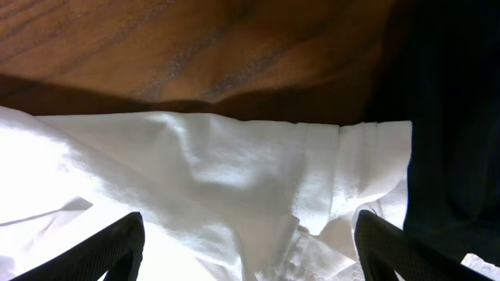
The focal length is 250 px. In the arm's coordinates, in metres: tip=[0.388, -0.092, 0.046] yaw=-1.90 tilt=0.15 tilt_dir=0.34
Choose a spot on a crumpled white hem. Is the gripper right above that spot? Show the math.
Crumpled white hem: at (233, 179)
Where the gripper would land: (255, 182)
Error right in the picture ≈ -0.012 m
Error up in the picture ≈ 0.000 m
Picture right, in the arm's axes = (cos(yaw), sin(yaw)) = (cos(-1.90), sin(-1.90)) = (-0.323, -0.946)
Picture up, in the arm's axes = (-sin(yaw), cos(yaw)) = (0.946, -0.323)
Move = error right * picture right + error up * picture up = -0.012 * (-0.323, -0.946) + 0.000 * (0.946, -0.323) = (0.004, 0.011) m
New position = tip + move = (0.388, -0.092) + (0.004, 0.011) = (0.392, -0.081) m
Distance to move = sqrt(0.004^2 + 0.011^2) = 0.012 m
Lined up (within 0.02 m)? 0.012 < 0.02, so yes
